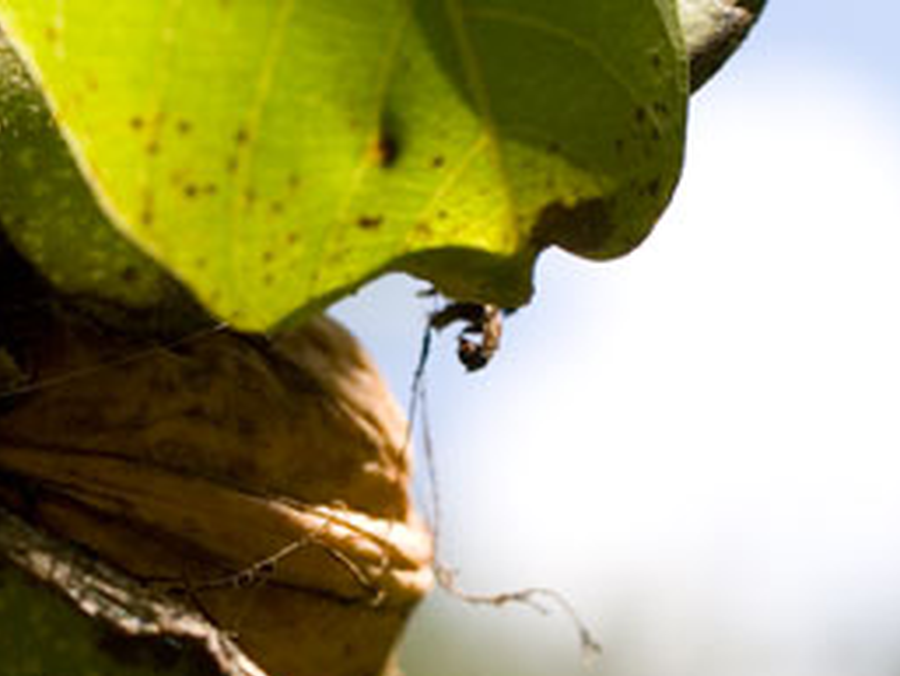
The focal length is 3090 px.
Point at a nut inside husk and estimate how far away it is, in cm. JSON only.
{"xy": [236, 492], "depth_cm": 18.1}
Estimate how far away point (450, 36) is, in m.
0.161
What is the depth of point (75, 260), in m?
0.171
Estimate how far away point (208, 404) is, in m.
0.181
